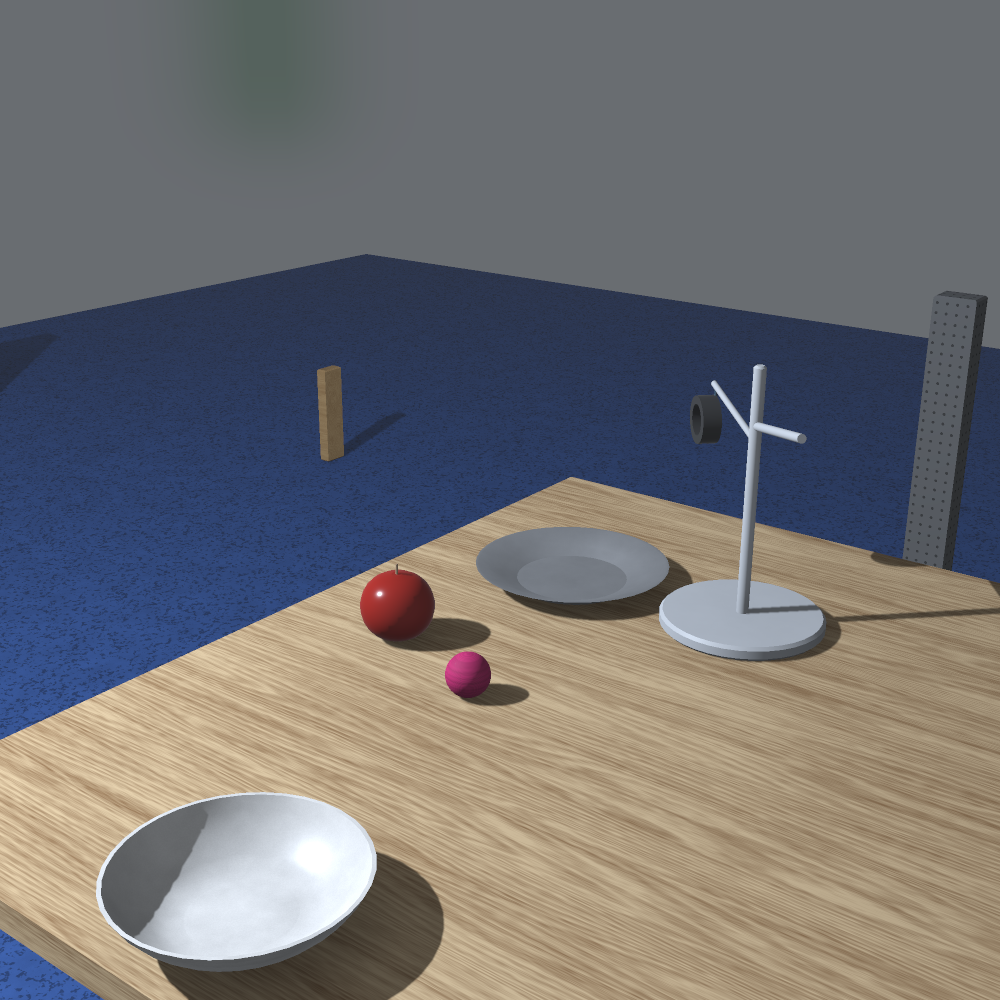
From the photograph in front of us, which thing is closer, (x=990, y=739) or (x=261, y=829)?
(x=261, y=829)

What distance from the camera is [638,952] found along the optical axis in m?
0.848

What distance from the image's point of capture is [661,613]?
1.289 meters

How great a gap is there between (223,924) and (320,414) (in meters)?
3.219

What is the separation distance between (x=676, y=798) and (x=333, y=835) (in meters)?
0.264

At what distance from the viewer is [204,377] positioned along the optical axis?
4962mm

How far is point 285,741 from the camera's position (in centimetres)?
108.7

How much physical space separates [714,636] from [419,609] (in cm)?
27.3

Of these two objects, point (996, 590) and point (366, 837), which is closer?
point (366, 837)

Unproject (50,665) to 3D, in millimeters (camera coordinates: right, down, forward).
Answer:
(-942, 347, 2811)

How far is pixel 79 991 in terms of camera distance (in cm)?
188.8

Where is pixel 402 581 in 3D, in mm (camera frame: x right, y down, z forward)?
(-90, 75, 1234)

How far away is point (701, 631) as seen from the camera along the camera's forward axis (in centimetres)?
124.9

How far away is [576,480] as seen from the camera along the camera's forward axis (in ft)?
5.523

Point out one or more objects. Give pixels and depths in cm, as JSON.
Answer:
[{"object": "bowl", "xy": [236, 880], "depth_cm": 90.9}, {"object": "ball", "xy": [468, 674], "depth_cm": 113.4}]

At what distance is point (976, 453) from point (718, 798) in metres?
3.436

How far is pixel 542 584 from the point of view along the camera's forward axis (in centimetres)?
137.2

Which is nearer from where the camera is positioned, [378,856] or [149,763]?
[378,856]
